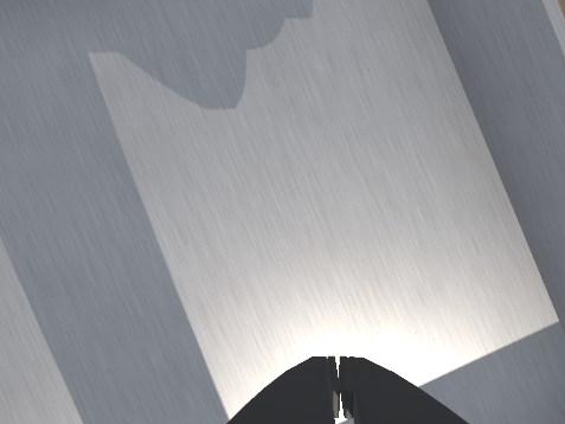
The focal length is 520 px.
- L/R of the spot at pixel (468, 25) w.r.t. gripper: right
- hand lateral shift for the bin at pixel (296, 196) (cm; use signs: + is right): -1
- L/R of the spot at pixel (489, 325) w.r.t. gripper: right
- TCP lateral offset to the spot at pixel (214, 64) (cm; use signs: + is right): -5
